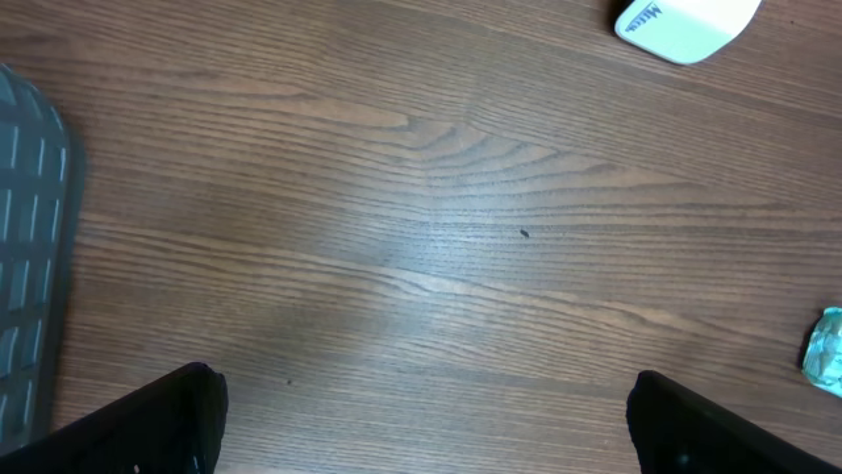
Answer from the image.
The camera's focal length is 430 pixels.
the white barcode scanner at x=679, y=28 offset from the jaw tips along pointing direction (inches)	12
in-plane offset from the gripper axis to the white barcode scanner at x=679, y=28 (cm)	right by 21 / up by 7
